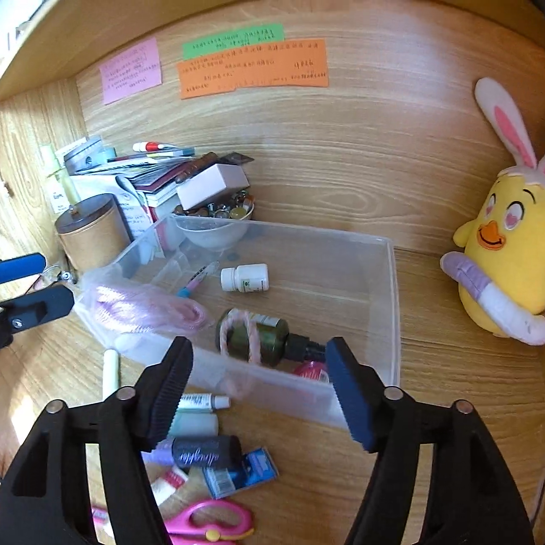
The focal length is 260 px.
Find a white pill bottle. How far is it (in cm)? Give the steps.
Position in the image: (244, 278)
Opposite edges: (220, 280), (268, 276)
Apparent size = √((268 - 220)² + (280 - 276)²) = 48 px
True size ≈ 5.1 cm
Distance from the camera = focal length · true size / apparent size = 260 · 5.1 / 48 = 27.6 cm
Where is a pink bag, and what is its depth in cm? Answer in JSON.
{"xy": [145, 308], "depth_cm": 15.5}
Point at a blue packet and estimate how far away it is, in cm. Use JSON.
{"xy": [241, 473], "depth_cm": 14.3}
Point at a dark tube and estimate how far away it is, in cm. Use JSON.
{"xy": [206, 452], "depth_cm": 13.8}
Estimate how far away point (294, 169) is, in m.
0.320
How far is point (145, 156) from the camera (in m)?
0.324
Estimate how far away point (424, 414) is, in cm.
6.3
